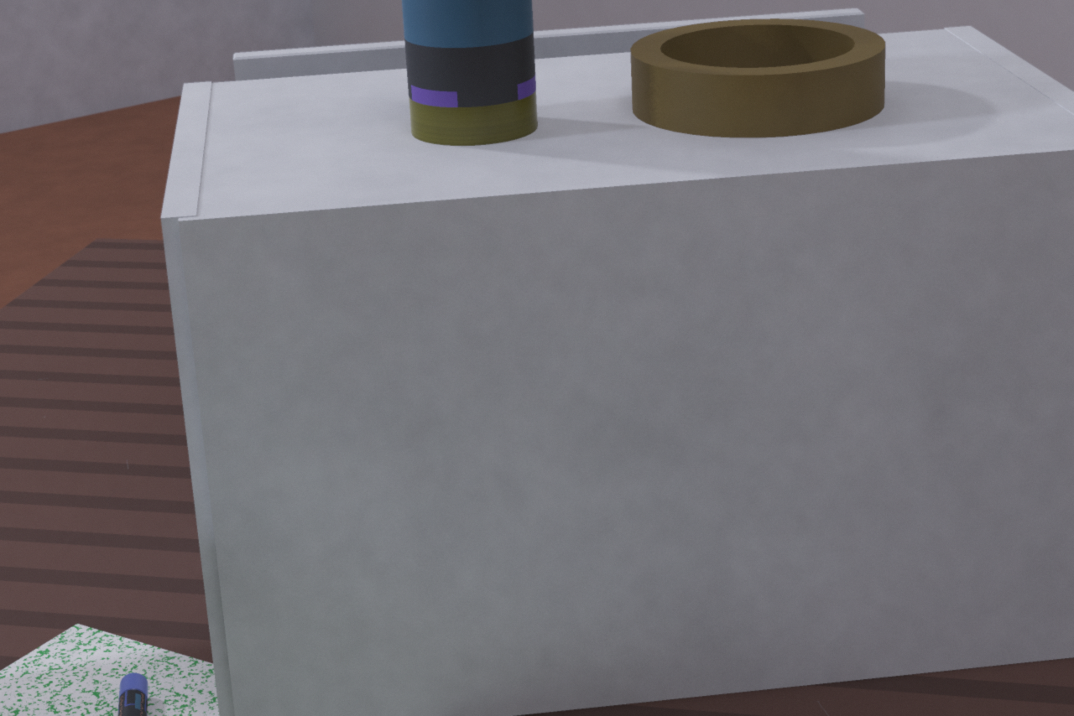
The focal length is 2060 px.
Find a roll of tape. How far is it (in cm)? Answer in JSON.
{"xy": [758, 90], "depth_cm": 76.3}
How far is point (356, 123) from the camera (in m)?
0.818
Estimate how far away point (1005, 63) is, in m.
0.860
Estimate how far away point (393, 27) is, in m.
4.465
